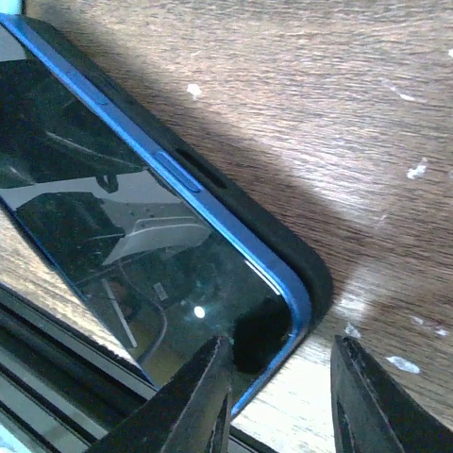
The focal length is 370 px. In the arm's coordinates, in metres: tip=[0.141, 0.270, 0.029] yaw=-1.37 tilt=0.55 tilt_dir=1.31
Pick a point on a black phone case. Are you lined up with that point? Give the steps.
Black phone case: at (303, 260)
Spot straight below the gripper: (281, 359)
Offset right in the image ≈ 0.002 m
Offset up in the image ≈ 0.025 m
Image right, in the arm's axes = (cos(yaw), sin(yaw)) = (cos(-1.37), sin(-1.37)) = (0.199, -0.980)
Image up, in the arm's axes = (-sin(yaw), cos(yaw)) = (0.980, 0.199)
Move = offset right * image right + offset up * image up = 0.002 * (0.199, -0.980) + 0.025 * (0.980, 0.199) = (0.025, 0.003) m
Target = tip + move = (0.141, 0.270) + (0.025, 0.003) = (0.166, 0.273) m
Length of the move = sqrt(0.025^2 + 0.003^2) = 0.025 m
Lined up (within 0.02 m)? 0.025 >= 0.02, so no
